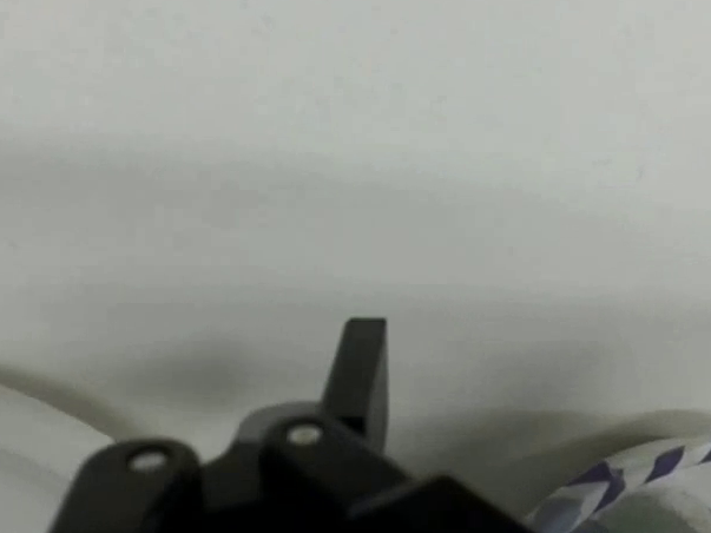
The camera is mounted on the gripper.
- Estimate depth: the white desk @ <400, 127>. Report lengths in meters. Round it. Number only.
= 0.20
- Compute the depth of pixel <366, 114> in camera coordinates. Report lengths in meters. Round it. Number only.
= 0.20
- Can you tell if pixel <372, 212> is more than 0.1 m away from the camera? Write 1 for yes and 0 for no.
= 1
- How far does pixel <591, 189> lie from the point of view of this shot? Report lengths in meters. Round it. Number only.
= 0.21
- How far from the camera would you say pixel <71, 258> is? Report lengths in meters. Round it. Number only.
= 0.20
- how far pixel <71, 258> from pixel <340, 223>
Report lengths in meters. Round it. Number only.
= 0.06
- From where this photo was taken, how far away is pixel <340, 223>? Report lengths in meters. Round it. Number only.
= 0.21
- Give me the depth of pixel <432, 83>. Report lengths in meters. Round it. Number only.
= 0.20
